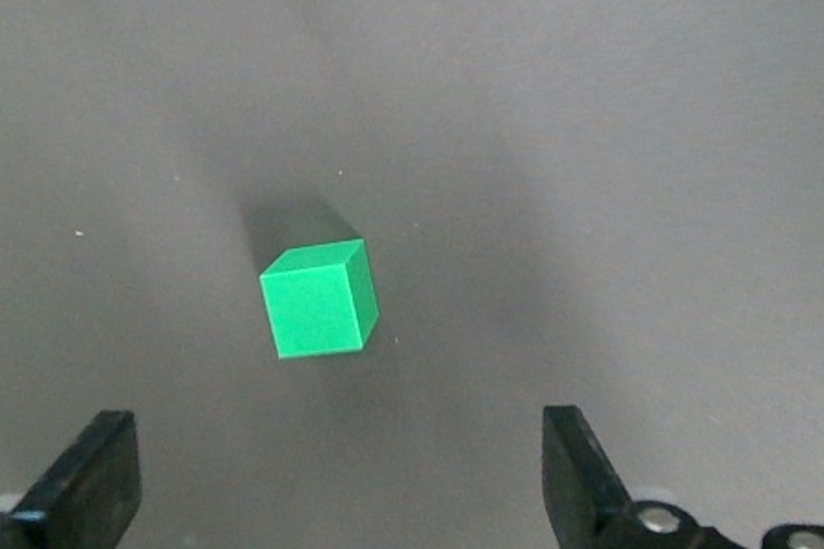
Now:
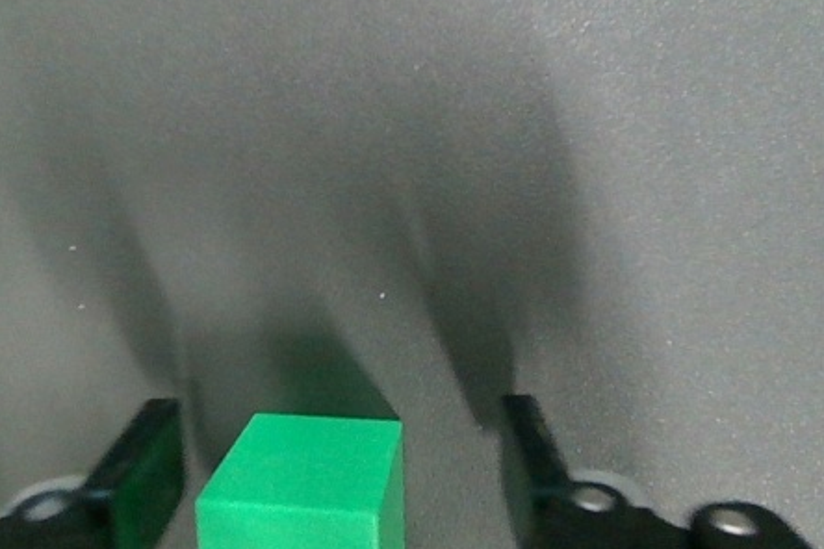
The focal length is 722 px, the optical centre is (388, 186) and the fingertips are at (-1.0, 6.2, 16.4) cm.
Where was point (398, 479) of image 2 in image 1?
[363, 259]
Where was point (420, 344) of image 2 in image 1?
[366, 196]
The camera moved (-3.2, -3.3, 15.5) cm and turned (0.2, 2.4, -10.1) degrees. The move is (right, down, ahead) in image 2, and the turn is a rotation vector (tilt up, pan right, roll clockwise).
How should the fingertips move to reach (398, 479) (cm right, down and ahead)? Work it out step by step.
Match in image 1: (363, 259)
Lens distortion: small
Without the rotation = (363, 259) rotated by (-0.2, -2.4, 10.1) degrees = (320, 254)
Disparity in y = 254 - 479 = -225 px
Pixels from centre = 254 - 186 = 68 px
Depth = (focal length × move down - pixels from centre × move ahead) / disparity = (722 × (-3.3) - 68 × 15.5) / (-225) = (-2382.6 - 1054) / (-225) = -3436.6 / (-225) = 15.3 cm
Right of the camera = (x - centre x) × depth / focal length = (398 - 388) × 15.3 / 722 = 0.2 cm
Down from the camera = (y - centre y) × depth / focal length = (479 - 186) × 15.3 / 722 = 6.2 cm
From the fingertips = (right, down, depth) - fingertips = (0.2, 6.2, 15.3) - (-1.0, 6.2, 16.4) = (1.2, 0.0, -1.1) cm
Between the fingers? yes
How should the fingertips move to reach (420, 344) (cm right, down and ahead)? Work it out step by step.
Match in image 1: (366, 196)
Lens distortion: small
Without the rotation = (366, 196) rotated by (-0.2, -2.4, 10.1) degrees = (334, 192)
Disparity in y = 192 - 344 = -152 px
Pixels from centre = 192 - 186 = 6 px
Depth = (focal length × move down - pixels from centre × move ahead) / disparity = (722 × (-3.3) - 6 × 15.5) / (-152) = (-2382.6 - 93) / (-152) = -2475.6 / (-152) = 16.3 cm
Right of the camera = (x - centre x) × depth / focal length = (420 - 388) × 16.3 / 722 = 0.7 cm
Down from the camera = (y - centre y) × depth / focal length = (344 - 186) × 16.3 / 722 = 3.6 cm
From the fingertips = (right, down, depth) - fingertips = (0.7, 3.6, 16.3) - (-1.0, 6.2, 16.4) = (1.7, -2.6, -0.1) cm
Between the fingers? no
